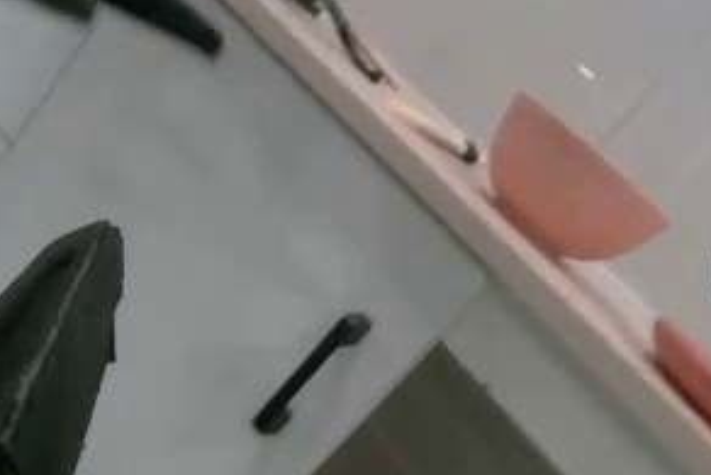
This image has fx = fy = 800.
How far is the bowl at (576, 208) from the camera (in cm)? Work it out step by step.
Actual size ≈ 11.8 cm
Endpoints: (497, 134), (624, 252)
Size in the image = √((624 - 497)² + (252 - 134)²) = 173 px
Depth = focal length × actual size / size in the image = 800 × 11.8 / 173 = 54.6 cm
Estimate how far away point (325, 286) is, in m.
0.506
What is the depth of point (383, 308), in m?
0.485
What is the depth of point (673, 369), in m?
0.451
